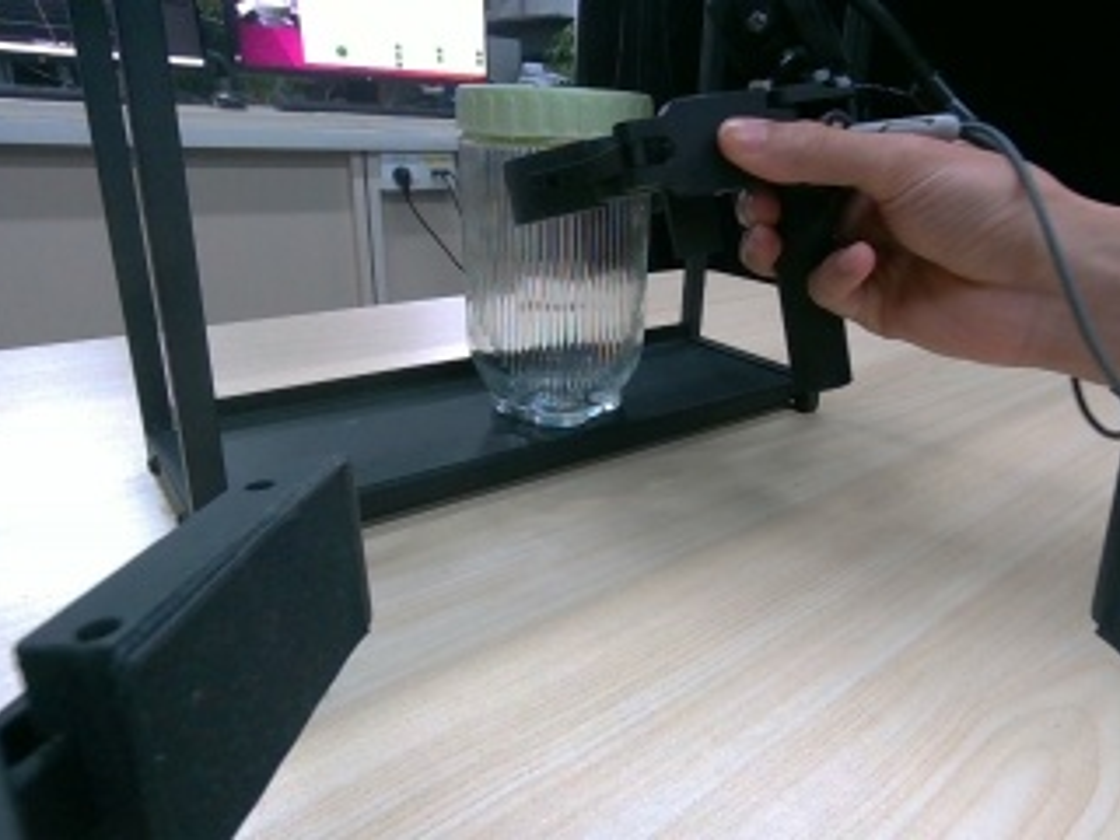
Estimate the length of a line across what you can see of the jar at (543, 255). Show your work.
Actual span ~ 7.5 cm
Edge pixels: (463, 255), (645, 255)
Span in the image = 645 - 463 = 182 px
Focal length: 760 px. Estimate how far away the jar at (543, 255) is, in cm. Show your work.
Distance = focal length * actual span / span in the image = 760 * 7.5 / 182 = 31.3 cm
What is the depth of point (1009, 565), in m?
0.28
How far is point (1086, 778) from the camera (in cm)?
18.8
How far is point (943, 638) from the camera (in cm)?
23.7
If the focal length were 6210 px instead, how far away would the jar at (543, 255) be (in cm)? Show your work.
Distance = focal length * actual span / span in the image = 6210 * 7.5 / 182 = 255.9 cm
